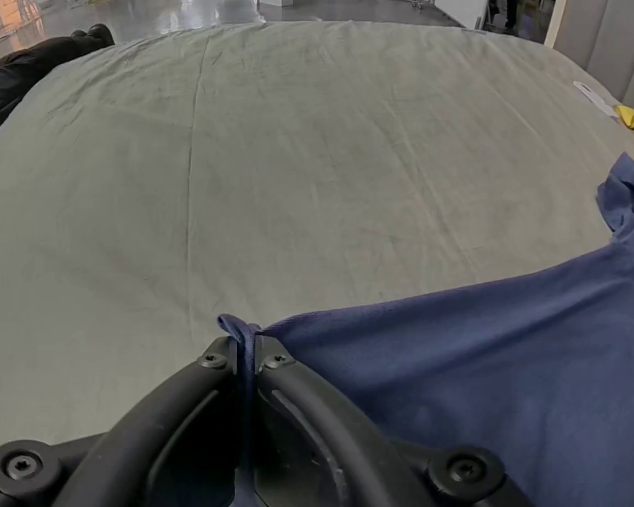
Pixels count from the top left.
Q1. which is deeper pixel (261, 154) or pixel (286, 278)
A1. Between pixel (261, 154) and pixel (286, 278), the object deeper in the scene is pixel (261, 154).

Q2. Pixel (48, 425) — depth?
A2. Measured from the camera, pixel (48, 425) is 14.0 cm away.

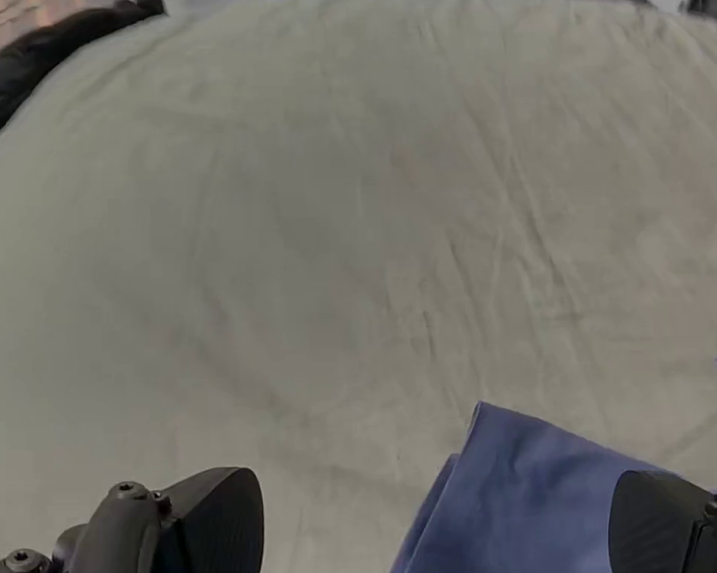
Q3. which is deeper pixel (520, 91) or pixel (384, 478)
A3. Between pixel (520, 91) and pixel (384, 478), the object deeper in the scene is pixel (520, 91).

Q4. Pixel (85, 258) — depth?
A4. Measured from the camera, pixel (85, 258) is 27.0 cm away.

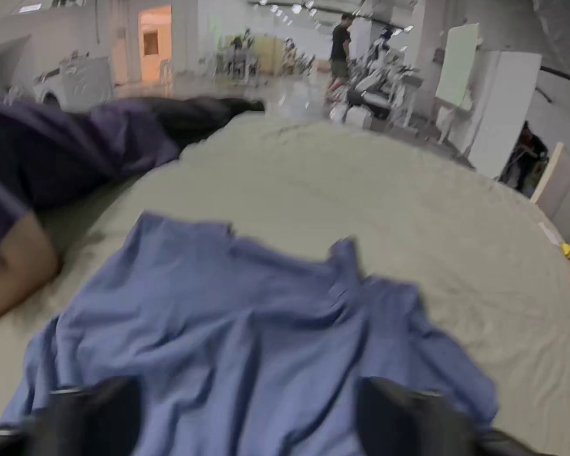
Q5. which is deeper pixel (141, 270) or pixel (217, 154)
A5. Between pixel (141, 270) and pixel (217, 154), the object deeper in the scene is pixel (217, 154).

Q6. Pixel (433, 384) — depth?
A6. Measured from the camera, pixel (433, 384) is 21.9 cm away.

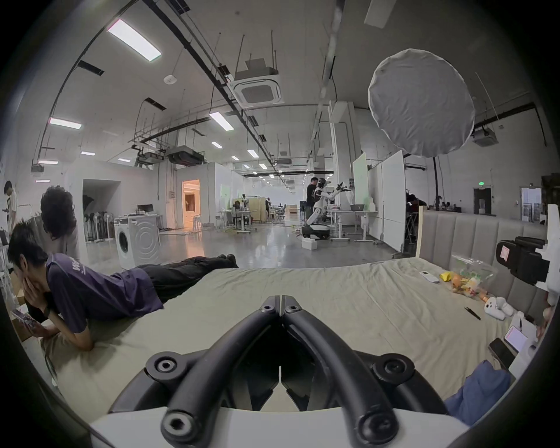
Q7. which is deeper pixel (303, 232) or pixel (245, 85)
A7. Between pixel (303, 232) and pixel (245, 85), the object deeper in the scene is pixel (303, 232).

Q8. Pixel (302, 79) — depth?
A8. Measured from the camera, pixel (302, 79) is 377.8 cm away.

